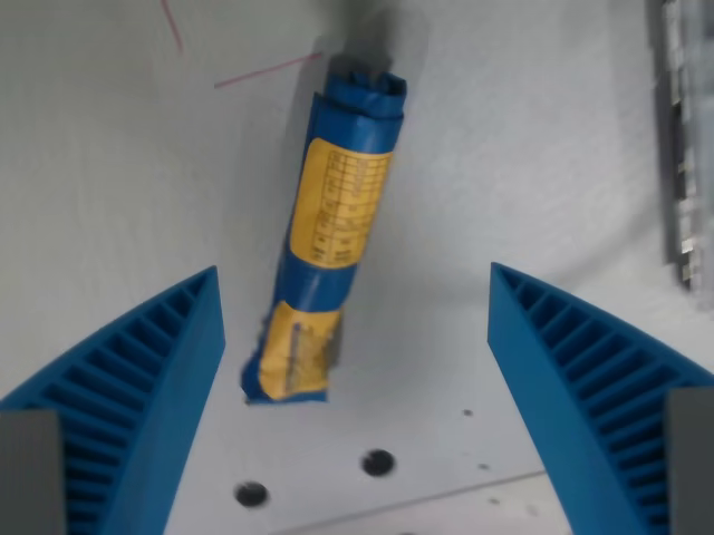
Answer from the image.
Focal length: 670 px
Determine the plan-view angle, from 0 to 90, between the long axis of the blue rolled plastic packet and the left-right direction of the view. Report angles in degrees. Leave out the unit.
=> 77
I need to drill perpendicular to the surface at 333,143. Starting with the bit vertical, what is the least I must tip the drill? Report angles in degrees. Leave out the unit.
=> 34
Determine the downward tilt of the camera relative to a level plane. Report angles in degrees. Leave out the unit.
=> 64
